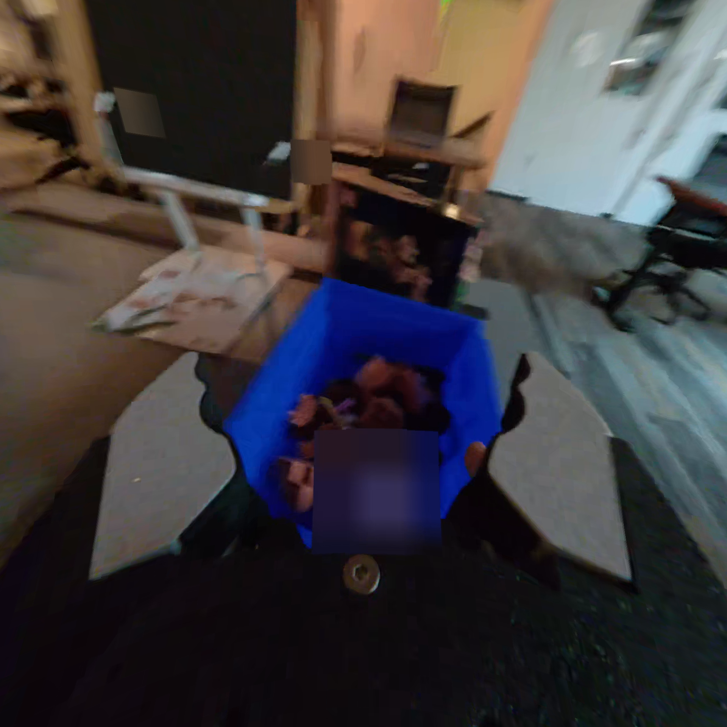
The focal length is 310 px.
Between pixel (648,402) and pixel (101,521), the lens is nearest to pixel (101,521).
Between pixel (353,649) and pixel (415,72), the lens is nearest to pixel (353,649).
Between pixel (265,484) and pixel (690,105), the lens is nearest to pixel (265,484).
The picture puts pixel (550,218) at a depth of 12.0 ft.
